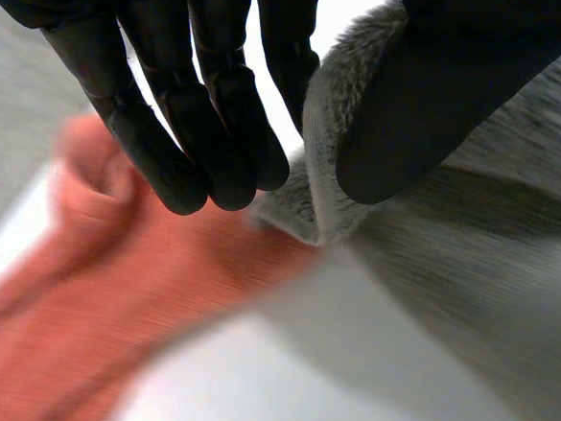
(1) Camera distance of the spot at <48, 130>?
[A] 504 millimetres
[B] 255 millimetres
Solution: [A] 504 millimetres
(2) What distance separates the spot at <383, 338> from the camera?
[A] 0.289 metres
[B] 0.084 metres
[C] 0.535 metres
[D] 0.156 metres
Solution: [D] 0.156 metres
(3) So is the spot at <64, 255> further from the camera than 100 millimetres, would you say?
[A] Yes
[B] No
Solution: [A] Yes
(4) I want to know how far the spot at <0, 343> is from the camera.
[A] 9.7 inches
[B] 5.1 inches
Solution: [A] 9.7 inches
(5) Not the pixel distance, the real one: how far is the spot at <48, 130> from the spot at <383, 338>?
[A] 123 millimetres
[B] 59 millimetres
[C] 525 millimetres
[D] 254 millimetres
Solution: [C] 525 millimetres
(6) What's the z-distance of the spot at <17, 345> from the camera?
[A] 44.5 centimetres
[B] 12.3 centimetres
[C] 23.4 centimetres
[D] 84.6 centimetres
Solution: [C] 23.4 centimetres
